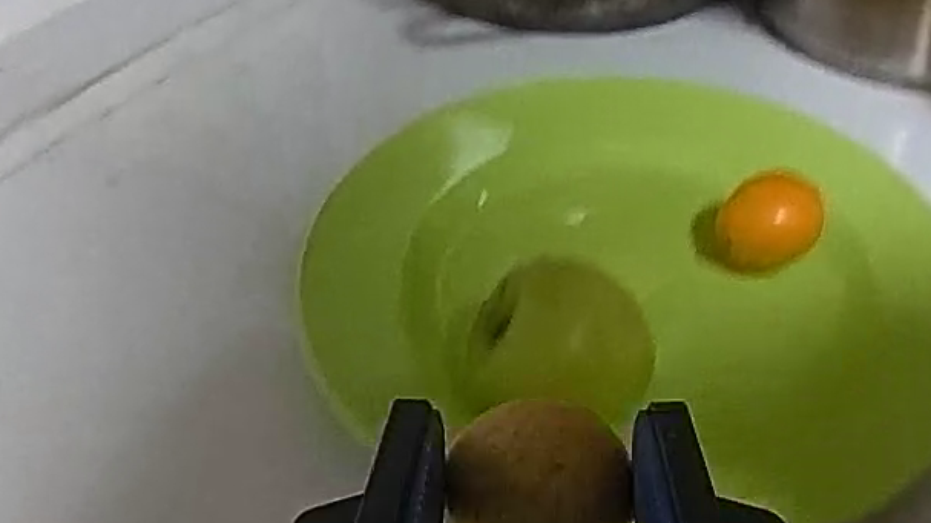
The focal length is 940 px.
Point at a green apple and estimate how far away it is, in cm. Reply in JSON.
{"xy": [560, 327], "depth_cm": 23.7}
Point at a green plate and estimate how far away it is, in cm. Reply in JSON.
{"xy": [833, 376], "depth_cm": 27.6}
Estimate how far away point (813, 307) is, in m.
0.302
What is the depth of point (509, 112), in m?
0.369
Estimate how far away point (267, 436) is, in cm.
26.0
